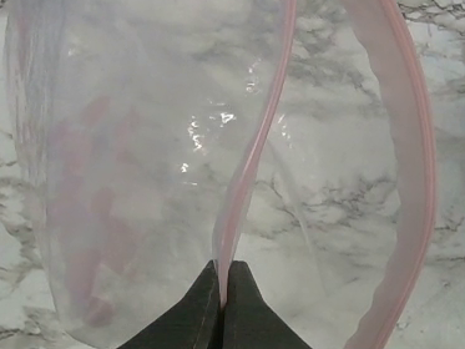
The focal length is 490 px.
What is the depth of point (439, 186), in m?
0.365
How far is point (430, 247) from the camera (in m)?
0.366
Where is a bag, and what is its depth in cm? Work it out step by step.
Pixel: (153, 54)
Edge pixels: (15, 127), (431, 127)
Size in the image = 431 - 15 = 416 px
Actual size ≈ 32.4 cm
Distance = focal length * actual size / size in the image = 490 * 32.4 / 416 = 38.2 cm
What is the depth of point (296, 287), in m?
0.376
